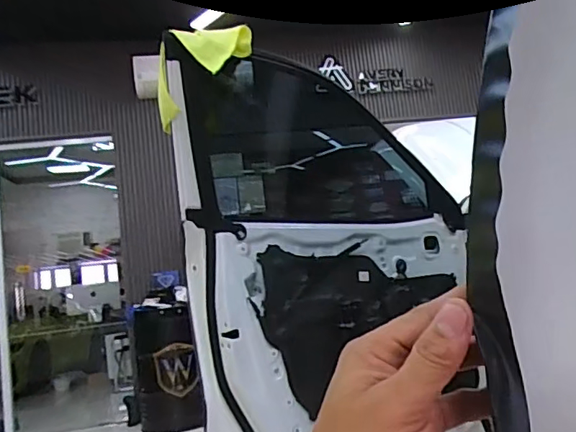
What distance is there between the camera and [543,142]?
0.820 feet

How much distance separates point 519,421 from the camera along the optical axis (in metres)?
0.263

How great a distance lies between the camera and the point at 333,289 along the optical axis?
1.634 meters

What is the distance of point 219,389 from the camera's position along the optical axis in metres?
1.429

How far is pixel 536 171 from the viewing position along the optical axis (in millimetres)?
253

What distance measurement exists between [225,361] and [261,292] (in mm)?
203

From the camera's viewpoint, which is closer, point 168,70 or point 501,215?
point 501,215

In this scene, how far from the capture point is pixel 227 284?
4.811 feet

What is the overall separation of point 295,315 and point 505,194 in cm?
132.0

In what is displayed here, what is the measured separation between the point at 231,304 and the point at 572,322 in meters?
1.236

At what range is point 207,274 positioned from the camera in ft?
4.828

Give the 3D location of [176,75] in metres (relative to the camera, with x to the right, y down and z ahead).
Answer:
(-0.293, -0.368, 1.425)

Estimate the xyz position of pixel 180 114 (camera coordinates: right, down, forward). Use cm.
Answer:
(-28.3, -26.7, 143.1)

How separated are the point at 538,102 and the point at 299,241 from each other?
136.9cm

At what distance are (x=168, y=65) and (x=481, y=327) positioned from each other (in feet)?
4.265

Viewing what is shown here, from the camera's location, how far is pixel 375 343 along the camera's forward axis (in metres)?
0.280

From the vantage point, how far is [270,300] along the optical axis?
150.2 centimetres

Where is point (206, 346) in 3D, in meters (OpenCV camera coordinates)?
(-0.219, 0.351, 1.461)

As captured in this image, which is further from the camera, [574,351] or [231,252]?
[231,252]

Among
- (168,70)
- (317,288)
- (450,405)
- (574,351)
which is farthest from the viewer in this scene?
(317,288)

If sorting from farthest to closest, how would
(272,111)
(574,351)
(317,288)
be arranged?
(272,111)
(317,288)
(574,351)

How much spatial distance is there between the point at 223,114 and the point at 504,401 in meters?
2.313

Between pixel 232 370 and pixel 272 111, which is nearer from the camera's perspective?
pixel 232 370
